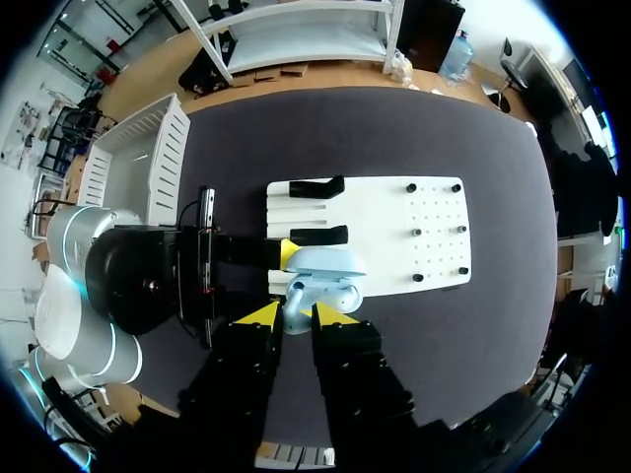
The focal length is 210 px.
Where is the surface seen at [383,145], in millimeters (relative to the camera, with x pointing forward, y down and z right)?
(278, -126, 118)

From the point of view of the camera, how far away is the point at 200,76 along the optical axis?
1092 millimetres

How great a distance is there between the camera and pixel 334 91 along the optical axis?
0.980 ft

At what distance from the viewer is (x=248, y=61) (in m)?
1.067

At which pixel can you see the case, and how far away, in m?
(328, 264), 0.115 m

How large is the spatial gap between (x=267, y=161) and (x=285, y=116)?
0.085 m

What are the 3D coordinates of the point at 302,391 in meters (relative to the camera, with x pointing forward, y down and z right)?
(0.252, 0.251, -0.002)

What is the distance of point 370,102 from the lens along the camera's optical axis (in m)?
0.288

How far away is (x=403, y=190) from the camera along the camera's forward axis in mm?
261

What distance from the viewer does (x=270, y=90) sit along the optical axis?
1.152 m

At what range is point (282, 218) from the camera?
0.277 metres

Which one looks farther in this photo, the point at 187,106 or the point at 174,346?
the point at 187,106

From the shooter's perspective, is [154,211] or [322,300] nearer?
[322,300]

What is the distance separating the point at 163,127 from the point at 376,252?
367mm

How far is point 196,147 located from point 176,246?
26.2 cm

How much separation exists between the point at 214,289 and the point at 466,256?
1.064 feet

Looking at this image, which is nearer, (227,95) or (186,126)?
(186,126)

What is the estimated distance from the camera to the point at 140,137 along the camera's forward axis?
33.9 centimetres
